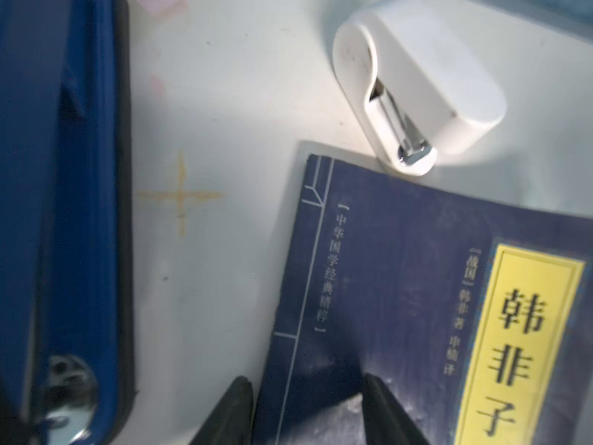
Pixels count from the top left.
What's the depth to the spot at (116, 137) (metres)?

0.092 m.

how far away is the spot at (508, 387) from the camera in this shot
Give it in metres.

0.088 m.

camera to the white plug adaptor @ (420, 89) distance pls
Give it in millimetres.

83 mm.

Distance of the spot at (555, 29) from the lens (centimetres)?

15.4 cm.

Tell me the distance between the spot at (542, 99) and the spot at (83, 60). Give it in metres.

0.218 m.

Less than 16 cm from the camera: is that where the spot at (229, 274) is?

Yes.

